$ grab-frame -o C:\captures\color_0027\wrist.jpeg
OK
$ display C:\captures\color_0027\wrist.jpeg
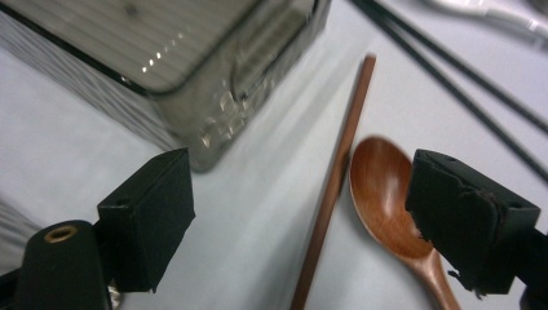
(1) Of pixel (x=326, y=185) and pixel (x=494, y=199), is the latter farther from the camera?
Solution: no
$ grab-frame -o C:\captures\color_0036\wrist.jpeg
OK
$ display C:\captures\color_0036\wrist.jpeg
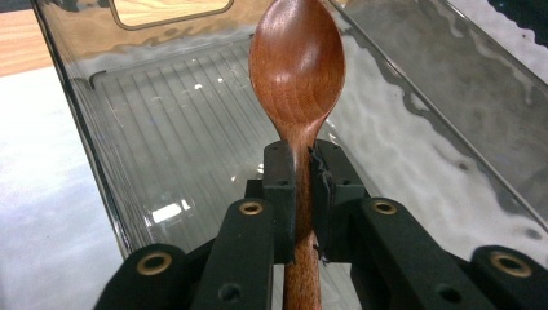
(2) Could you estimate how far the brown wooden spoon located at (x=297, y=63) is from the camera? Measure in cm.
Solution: approx. 12.0 centimetres
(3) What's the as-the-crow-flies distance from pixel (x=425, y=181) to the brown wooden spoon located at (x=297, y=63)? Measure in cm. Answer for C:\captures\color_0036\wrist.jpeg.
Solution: approx. 10.9 centimetres
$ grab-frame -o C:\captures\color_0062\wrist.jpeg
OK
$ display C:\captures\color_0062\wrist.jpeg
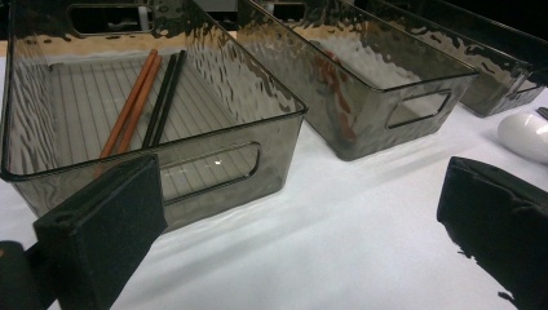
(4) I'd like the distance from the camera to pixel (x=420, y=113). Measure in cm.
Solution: approx. 33.7 centimetres
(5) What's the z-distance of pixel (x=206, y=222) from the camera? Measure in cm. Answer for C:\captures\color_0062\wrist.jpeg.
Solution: approx. 19.6 centimetres
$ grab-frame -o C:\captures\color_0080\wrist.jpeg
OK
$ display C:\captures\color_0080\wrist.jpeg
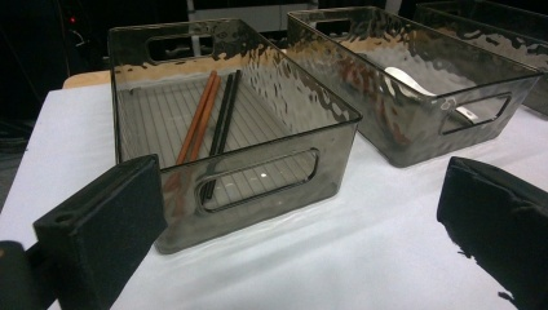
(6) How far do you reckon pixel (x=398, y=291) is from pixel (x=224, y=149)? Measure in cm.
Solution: approx. 18.7 centimetres
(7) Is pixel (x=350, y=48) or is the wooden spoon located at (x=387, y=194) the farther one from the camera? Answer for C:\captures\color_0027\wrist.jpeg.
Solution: pixel (x=350, y=48)
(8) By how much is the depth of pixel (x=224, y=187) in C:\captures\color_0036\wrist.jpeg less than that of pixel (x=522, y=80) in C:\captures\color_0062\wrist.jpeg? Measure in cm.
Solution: 16.4 centimetres
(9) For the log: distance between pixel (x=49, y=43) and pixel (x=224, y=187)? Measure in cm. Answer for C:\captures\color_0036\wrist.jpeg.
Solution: approx. 11.3 centimetres
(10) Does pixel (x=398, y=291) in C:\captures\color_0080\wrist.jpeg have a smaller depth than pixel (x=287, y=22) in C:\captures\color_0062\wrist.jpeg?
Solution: yes
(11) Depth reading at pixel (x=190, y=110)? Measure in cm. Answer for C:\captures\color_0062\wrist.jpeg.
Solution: approx. 28.3 centimetres
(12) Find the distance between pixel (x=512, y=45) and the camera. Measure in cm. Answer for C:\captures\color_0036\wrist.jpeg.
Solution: approx. 32.1 centimetres
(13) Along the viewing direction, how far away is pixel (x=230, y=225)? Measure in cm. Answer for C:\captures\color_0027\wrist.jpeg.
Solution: approx. 15.1 centimetres
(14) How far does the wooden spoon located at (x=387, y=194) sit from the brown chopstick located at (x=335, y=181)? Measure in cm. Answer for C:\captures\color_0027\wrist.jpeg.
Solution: approx. 2.8 centimetres
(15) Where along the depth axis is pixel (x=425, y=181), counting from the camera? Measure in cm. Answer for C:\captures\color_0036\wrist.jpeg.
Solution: approx. 16.8 centimetres
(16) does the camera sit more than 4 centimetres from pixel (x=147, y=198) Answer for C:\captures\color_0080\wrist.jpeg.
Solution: yes
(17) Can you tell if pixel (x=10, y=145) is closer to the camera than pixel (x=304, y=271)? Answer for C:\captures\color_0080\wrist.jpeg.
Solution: no
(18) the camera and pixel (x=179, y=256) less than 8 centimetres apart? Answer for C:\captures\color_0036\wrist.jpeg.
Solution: yes
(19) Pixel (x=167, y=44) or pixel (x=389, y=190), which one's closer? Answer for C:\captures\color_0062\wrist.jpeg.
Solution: pixel (x=389, y=190)
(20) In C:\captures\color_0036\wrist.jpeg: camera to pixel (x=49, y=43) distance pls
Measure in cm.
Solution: approx. 11.9 centimetres
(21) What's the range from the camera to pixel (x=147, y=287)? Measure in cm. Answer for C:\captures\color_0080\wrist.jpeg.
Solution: approx. 17.6 centimetres
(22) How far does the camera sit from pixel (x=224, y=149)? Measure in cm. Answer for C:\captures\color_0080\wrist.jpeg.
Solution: approx. 27.7 centimetres
